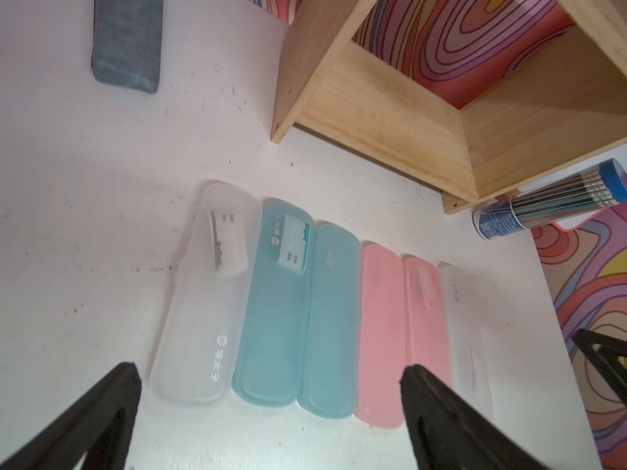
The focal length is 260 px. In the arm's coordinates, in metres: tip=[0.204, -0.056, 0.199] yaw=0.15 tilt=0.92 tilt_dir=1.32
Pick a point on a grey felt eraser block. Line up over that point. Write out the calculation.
Grey felt eraser block: at (127, 20)
Spot straight below the gripper: (190, 352)
Error right in the picture ≈ -0.109 m
Error up in the picture ≈ 0.336 m
Picture right, in the arm's axes = (cos(yaw), sin(yaw)) = (cos(0.15), sin(0.15)) = (0.989, 0.149)
Picture up, in the arm's axes = (-sin(yaw), cos(yaw)) = (-0.149, 0.989)
Move = error right * picture right + error up * picture up = -0.109 * (0.989, 0.149) + 0.336 * (-0.149, 0.989) = (-0.158, 0.316) m
Target = tip + move = (0.204, -0.056) + (-0.158, 0.316) = (0.046, 0.260) m
Length of the move = sqrt((-0.158)^2 + 0.316^2) = 0.353 m
Lined up to begin with (within 0.02 m)? 0.353 >= 0.02, so no
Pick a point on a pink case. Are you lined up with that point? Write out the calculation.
Pink case: at (383, 284)
Spot straight below the gripper: (190, 352)
Error right in the picture ≈ 0.267 m
Error up in the picture ≈ 0.077 m
Picture right, in the arm's axes = (cos(yaw), sin(yaw)) = (cos(0.15), sin(0.15)) = (0.989, 0.149)
Picture up, in the arm's axes = (-sin(yaw), cos(yaw)) = (-0.149, 0.989)
Move = error right * picture right + error up * picture up = 0.267 * (0.989, 0.149) + 0.077 * (-0.149, 0.989) = (0.253, 0.116) m
Target = tip + move = (0.204, -0.056) + (0.253, 0.116) = (0.457, 0.060) m
Length of the move = sqrt(0.253^2 + 0.116^2) = 0.278 m
Lined up (within 0.02 m)? 0.278 >= 0.02, so no
